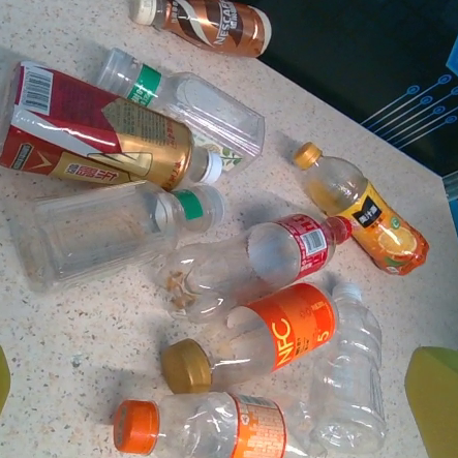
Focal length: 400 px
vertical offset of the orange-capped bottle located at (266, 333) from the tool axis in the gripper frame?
down 145 mm

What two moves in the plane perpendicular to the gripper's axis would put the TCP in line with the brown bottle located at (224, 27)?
right 18 mm, up 60 mm

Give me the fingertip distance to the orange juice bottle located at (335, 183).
412 mm

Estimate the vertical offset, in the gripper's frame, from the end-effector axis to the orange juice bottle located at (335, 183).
down 103 mm

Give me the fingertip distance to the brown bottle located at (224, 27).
436 mm

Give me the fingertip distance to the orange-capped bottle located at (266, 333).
226 mm

